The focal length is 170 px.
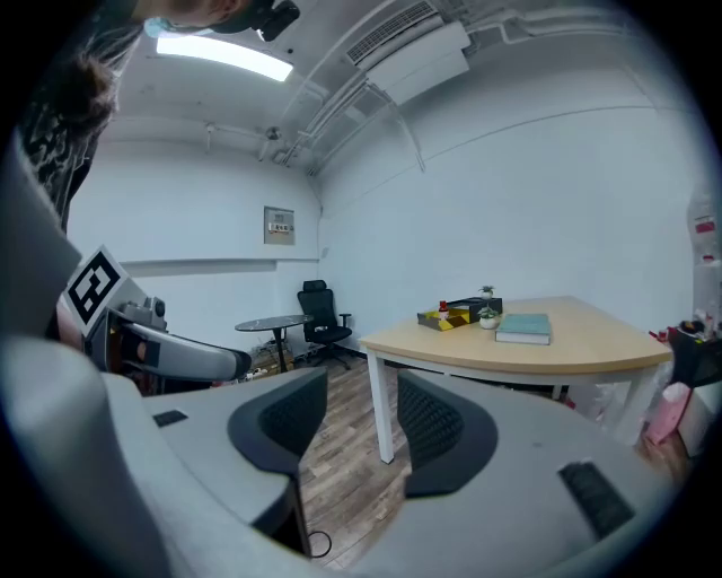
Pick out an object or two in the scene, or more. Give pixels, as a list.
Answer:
- box [457,316]

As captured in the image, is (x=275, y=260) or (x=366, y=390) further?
(x=275, y=260)

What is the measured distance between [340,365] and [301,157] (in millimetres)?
3184

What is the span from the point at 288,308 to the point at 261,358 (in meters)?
0.785

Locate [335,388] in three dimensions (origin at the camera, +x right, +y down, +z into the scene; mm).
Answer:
(-264, 1070, 1563)

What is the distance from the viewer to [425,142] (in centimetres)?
138.1

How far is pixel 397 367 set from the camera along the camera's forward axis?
1.865m

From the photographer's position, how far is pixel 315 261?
2661mm

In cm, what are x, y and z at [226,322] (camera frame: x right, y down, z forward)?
(-171.6, 48.5, 179.6)

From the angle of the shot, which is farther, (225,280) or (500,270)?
(225,280)

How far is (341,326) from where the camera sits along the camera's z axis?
2.333 metres

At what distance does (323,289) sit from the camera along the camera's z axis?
2.536 m

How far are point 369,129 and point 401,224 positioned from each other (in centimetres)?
154.2

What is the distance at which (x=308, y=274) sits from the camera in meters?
2.562

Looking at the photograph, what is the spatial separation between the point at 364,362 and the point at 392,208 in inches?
75.80

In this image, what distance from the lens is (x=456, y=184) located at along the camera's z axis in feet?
4.132

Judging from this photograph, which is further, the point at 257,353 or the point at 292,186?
the point at 292,186

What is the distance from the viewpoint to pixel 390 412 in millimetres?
1134
